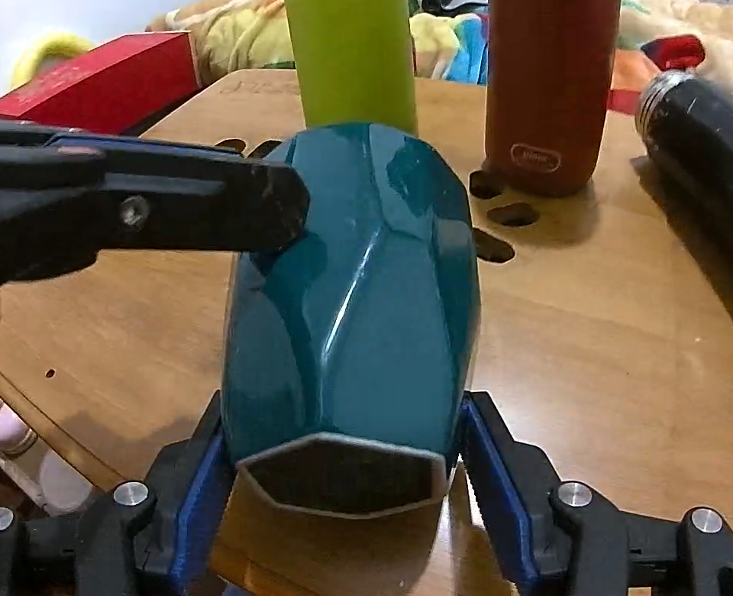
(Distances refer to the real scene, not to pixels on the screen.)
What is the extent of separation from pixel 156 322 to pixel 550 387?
0.520ft

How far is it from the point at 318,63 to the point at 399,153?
12.8 centimetres

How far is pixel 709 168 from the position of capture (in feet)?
0.560

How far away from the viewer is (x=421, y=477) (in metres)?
0.089

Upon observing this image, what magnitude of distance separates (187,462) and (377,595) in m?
0.069

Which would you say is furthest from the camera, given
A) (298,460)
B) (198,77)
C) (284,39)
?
(198,77)

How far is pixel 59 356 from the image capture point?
0.179 metres

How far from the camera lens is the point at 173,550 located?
0.063 metres

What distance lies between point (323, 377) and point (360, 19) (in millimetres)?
183

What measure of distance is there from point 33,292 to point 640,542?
0.910 feet

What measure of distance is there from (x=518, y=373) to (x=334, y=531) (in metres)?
0.081

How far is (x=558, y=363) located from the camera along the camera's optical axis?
158 mm

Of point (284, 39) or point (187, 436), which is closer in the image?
point (187, 436)

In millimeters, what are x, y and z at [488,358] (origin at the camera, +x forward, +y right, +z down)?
(163, 43, 21)

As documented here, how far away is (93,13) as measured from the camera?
3.605ft

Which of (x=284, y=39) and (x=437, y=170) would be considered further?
(x=284, y=39)

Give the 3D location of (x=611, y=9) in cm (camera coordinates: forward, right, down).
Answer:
(15.0, 10.4, -11.9)

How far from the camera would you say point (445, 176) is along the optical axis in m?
0.132

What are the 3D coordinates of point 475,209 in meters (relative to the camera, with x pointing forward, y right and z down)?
(0.219, 0.052, -0.042)

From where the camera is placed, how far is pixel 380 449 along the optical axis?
0.081 m

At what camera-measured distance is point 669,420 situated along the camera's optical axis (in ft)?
0.449

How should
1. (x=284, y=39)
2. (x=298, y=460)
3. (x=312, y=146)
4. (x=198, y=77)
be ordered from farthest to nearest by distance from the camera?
(x=198, y=77) > (x=284, y=39) > (x=312, y=146) > (x=298, y=460)

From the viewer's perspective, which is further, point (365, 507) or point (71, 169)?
point (365, 507)
